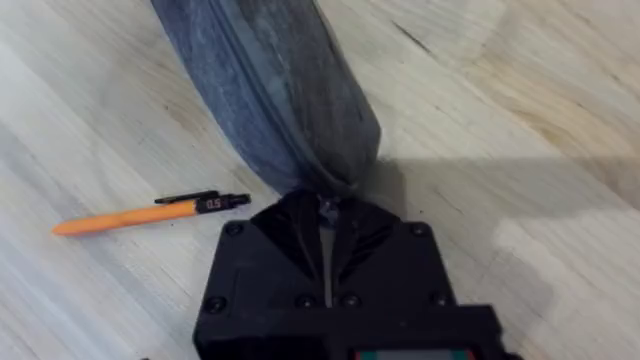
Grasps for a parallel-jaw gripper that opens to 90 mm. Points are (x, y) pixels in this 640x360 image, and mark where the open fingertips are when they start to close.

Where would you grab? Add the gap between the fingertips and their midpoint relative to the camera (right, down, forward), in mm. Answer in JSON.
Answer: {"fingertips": [[144, 185], [152, 238]], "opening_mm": 37, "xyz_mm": [-119, 26, 248]}

